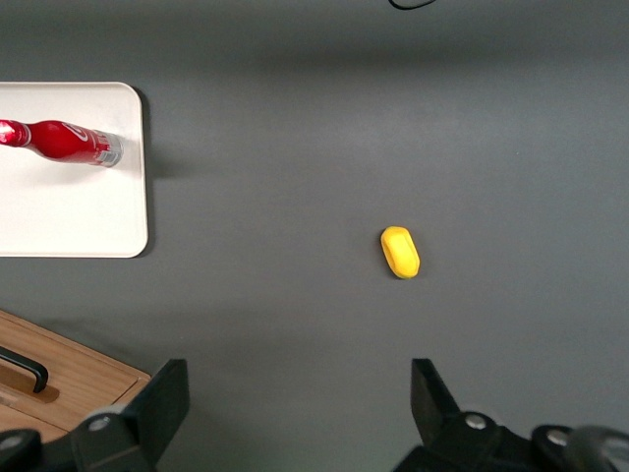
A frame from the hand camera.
Estimate the true distance between the tray seen at (79, 211) and the surface at (483, 203).
a: 28.1 cm b: 41.8 cm c: 18.9 cm d: 62.3 cm
d

Which one is deeper in the image, the bottle seen at (64, 141) or the tray seen at (79, 211)?
a: the bottle b: the tray
b

I want to know how far the surface at (316, 198) is from the camera.
a: 16.7 cm b: 25.3 cm c: 57.8 cm d: 38.2 cm
c

Quick one: depth of the surface at (409, 211)?
a: 33.7 cm b: 58.1 cm c: 19.5 cm
b

